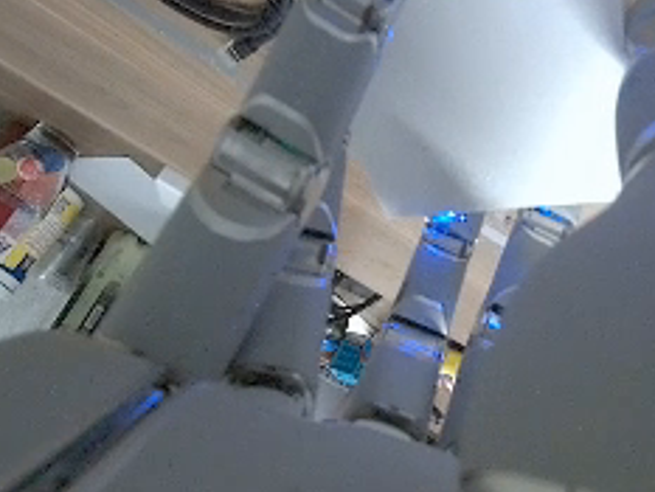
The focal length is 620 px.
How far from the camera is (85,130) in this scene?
93.6 cm

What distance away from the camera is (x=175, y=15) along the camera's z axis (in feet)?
1.692

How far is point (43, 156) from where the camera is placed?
3.287ft

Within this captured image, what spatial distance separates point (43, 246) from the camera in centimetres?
121.3

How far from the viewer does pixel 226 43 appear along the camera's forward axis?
498 mm

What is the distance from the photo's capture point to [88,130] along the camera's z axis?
92.9 centimetres

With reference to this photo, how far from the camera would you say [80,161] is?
42.03 inches
